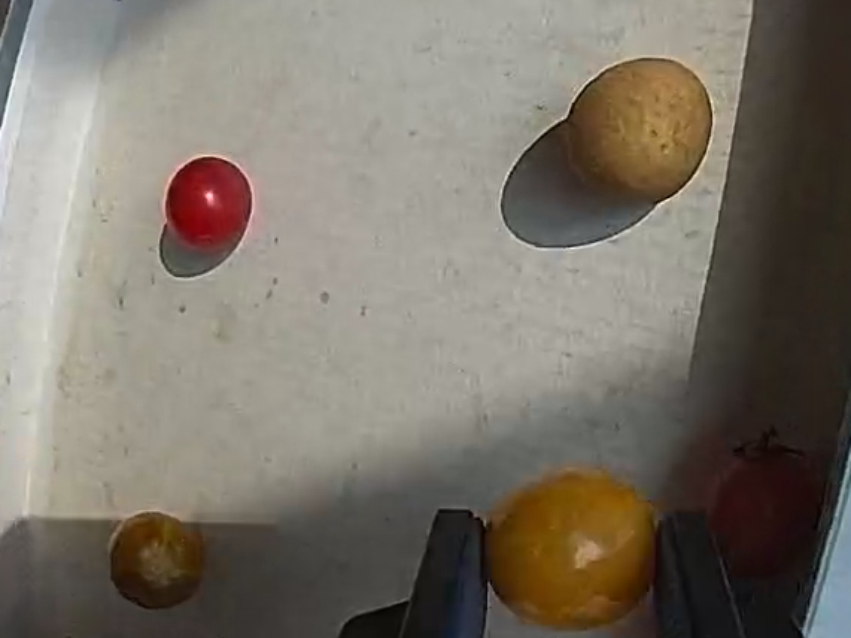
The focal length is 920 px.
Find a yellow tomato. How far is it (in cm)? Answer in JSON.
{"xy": [574, 549], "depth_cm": 11.3}
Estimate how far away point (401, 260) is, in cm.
18.6
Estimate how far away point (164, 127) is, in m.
0.213
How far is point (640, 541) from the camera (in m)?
0.116
